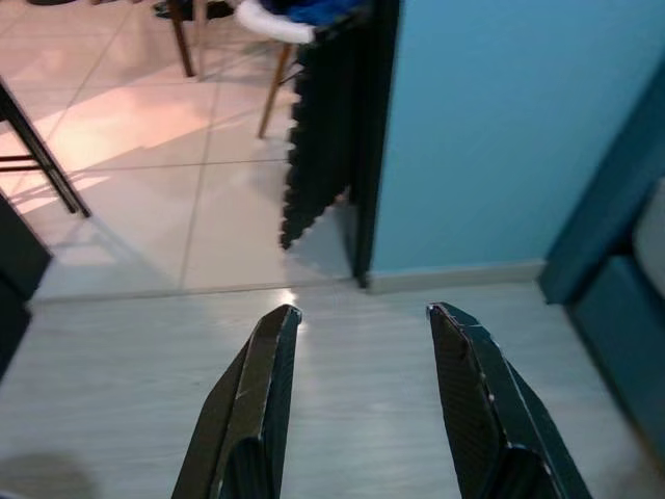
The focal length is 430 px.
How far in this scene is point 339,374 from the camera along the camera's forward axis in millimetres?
871

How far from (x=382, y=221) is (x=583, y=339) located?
51.2cm

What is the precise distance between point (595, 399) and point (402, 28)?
0.778 metres

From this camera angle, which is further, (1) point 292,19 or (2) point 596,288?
(1) point 292,19

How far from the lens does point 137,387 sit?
854 millimetres

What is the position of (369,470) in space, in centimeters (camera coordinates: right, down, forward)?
(6.4, 39.4, 77.4)

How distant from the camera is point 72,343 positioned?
0.909 metres

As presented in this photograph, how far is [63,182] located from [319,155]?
0.634 metres

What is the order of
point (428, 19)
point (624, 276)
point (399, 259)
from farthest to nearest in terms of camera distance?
point (399, 259) > point (624, 276) > point (428, 19)

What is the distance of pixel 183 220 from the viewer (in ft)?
3.782

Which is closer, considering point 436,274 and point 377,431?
point 377,431

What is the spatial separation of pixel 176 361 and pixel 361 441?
0.406 m

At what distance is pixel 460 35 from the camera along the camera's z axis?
1.919 ft

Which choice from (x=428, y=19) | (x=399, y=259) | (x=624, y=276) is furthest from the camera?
(x=399, y=259)

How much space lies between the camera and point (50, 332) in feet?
3.034

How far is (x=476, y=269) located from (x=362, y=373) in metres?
0.350

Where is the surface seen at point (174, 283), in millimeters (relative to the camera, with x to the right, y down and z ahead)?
(-377, 73, 1013)

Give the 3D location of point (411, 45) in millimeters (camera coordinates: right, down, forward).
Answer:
(109, -288, 592)

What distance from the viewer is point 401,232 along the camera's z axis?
865mm

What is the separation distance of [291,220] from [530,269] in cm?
56.4

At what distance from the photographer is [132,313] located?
95.5 cm

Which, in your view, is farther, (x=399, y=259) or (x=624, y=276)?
(x=399, y=259)

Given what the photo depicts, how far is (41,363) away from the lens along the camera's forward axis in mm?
884
